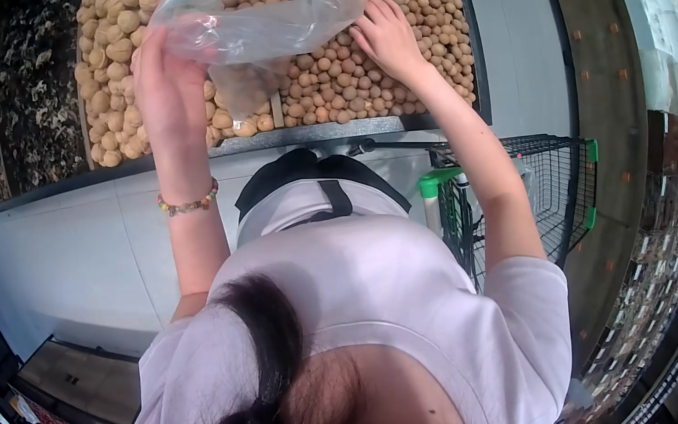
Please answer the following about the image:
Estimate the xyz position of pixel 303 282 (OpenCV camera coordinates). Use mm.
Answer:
(-27, 54, 211)

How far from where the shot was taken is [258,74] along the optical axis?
0.354 m

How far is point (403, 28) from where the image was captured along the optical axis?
0.333 metres

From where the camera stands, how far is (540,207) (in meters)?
0.999

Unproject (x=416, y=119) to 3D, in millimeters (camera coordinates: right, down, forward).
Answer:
(148, -169, 495)

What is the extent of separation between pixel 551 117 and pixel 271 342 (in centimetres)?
188.2

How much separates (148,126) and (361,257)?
7.74 inches

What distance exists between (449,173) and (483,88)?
189 millimetres

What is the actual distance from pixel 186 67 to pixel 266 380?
0.247 metres

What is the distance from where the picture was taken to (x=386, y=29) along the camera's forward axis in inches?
13.01

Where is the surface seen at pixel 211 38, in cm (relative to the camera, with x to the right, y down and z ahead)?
(-9.0, -12.7, 16.3)

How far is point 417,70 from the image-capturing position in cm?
34.7

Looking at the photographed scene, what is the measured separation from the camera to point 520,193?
306 millimetres

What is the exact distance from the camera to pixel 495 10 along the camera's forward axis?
1191 millimetres

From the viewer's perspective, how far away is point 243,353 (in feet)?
0.552

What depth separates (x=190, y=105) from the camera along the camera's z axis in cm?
20.1
